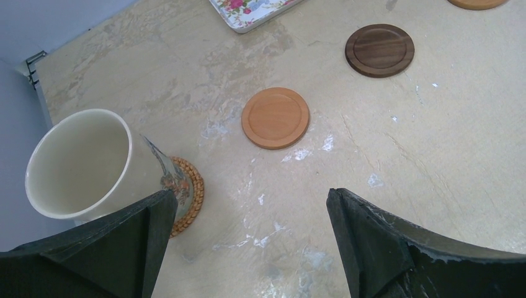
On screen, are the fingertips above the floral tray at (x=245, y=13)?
No.
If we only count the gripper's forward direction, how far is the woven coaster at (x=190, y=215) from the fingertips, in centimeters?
Roughly 7.9 centimeters ahead of the tips.
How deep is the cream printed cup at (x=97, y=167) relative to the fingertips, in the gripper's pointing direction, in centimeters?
Around 8.5 centimeters to go.
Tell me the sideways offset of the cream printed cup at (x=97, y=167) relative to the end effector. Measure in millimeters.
About 161 millimeters left.
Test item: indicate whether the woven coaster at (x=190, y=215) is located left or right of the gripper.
Should be left.
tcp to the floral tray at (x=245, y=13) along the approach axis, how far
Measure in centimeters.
Around 38.0 centimeters forward.
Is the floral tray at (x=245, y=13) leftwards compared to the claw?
Yes
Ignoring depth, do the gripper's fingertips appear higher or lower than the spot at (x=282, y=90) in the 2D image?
The gripper's fingertips are lower in the 2D image.
